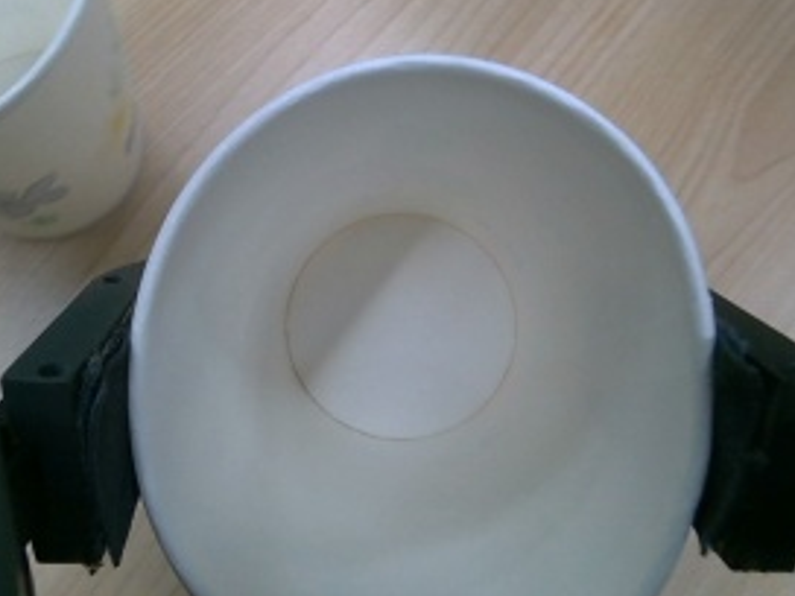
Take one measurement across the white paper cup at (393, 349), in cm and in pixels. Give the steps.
Real size: about 7.0 cm
Opposite edges: (132, 349), (708, 349)
Size in the image = 708 - 132 = 576 px
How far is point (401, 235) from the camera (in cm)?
13.6
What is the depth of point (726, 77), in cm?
18.9
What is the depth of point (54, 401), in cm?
6.7
